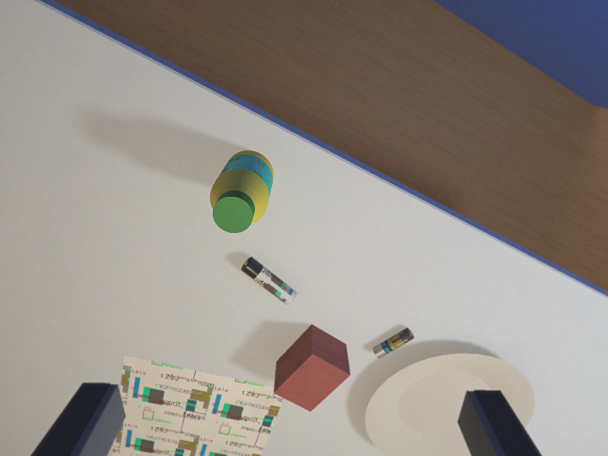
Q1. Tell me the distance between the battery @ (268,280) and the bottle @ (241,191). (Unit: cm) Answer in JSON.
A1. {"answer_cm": 14.2}

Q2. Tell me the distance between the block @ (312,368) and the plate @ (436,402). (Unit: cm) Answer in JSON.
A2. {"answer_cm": 20.2}

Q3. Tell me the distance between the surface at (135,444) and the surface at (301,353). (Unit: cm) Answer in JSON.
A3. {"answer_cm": 31.8}

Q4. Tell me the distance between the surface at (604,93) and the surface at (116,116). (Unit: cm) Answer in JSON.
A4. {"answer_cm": 96.2}

